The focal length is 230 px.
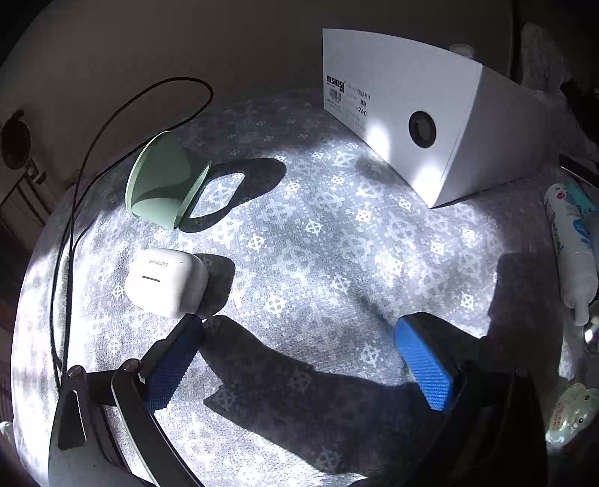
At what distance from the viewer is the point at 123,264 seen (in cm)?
13.7

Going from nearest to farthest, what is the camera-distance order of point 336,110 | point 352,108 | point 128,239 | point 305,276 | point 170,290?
point 170,290
point 305,276
point 128,239
point 352,108
point 336,110

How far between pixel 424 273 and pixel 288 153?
14.7 cm

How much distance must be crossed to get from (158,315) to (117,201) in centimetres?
15.3

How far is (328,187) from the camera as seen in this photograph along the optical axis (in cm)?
16.3

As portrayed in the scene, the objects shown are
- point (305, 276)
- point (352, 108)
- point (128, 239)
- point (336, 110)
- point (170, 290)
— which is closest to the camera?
point (170, 290)

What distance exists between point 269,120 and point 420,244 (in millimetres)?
211

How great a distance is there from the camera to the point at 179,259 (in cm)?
11.2

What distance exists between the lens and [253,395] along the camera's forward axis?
0.291 ft

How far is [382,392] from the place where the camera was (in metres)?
0.085

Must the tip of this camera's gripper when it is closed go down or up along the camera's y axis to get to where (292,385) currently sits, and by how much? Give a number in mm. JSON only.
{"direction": "down", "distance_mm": 24}

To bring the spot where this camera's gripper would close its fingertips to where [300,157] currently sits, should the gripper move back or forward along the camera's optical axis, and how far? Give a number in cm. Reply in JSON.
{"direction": "forward", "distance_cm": 5.7}

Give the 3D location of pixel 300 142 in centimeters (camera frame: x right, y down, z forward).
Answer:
(0.6, -10.3, 20.3)

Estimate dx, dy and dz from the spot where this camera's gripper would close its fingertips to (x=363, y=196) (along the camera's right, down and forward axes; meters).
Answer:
(0.049, -0.073, 0.024)

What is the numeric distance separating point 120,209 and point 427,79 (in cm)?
26.9

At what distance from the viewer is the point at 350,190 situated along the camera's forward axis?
0.523 ft

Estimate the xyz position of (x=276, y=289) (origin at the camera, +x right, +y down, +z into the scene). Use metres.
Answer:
(-0.009, 0.019, 0.119)

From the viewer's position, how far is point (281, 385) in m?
0.091

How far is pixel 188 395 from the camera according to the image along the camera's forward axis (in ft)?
0.290

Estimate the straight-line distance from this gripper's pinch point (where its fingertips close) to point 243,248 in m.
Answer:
0.047

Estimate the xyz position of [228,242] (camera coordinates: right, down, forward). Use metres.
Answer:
(-0.040, -0.006, 0.140)

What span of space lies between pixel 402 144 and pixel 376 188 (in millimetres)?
43

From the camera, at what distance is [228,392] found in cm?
9.0

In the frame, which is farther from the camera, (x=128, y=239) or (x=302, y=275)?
(x=128, y=239)

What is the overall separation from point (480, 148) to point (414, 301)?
0.367 feet

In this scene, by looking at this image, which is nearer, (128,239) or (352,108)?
(128,239)

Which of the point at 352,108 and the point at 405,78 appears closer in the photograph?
the point at 405,78
